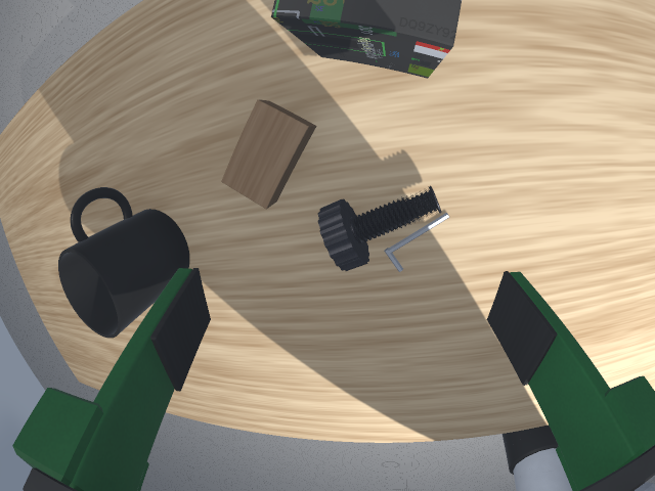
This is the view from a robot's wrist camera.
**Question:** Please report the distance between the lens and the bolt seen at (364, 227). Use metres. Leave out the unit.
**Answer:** 0.204

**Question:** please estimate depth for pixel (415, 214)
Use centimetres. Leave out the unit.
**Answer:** 19.2

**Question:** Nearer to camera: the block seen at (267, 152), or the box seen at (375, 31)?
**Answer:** box

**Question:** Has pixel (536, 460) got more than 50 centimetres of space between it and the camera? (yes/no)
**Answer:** No.

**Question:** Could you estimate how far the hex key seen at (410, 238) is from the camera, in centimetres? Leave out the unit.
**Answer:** 22.7

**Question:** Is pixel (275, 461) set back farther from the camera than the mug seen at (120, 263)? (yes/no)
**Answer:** Yes.

